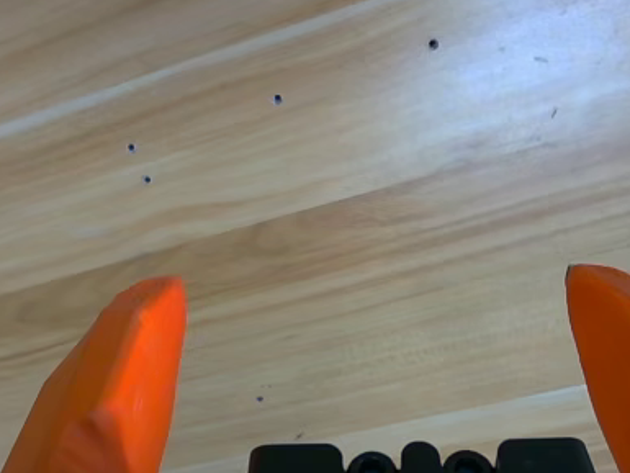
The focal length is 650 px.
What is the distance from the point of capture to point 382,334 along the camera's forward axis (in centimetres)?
32.7

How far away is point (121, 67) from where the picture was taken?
0.890 ft

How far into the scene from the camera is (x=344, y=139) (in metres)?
0.279

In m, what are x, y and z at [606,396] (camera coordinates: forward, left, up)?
(0.116, -0.054, -0.030)

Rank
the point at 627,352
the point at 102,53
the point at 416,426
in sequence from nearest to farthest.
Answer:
1. the point at 627,352
2. the point at 102,53
3. the point at 416,426

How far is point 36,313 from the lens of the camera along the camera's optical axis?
13.24 inches

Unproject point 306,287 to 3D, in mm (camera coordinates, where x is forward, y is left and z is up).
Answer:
(316, 4, -25)

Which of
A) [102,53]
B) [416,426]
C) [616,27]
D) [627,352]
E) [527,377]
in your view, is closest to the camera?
[627,352]

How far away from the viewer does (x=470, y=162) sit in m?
0.279

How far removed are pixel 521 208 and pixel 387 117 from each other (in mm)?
74

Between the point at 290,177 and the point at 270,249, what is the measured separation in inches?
1.52

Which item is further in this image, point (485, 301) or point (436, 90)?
point (485, 301)

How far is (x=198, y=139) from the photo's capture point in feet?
0.932

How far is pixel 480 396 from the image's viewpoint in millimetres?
342

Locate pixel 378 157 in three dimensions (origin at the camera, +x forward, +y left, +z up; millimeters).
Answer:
(282, -28, 34)

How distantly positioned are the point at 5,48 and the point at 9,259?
10.5 cm

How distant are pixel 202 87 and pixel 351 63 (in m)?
0.063

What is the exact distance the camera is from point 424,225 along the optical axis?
295mm

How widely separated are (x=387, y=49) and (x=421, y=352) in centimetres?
15.4

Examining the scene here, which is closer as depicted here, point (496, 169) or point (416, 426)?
point (496, 169)

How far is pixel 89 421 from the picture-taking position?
92 millimetres

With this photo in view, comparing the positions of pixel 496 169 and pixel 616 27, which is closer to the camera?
pixel 616 27

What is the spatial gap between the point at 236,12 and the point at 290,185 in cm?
7.6
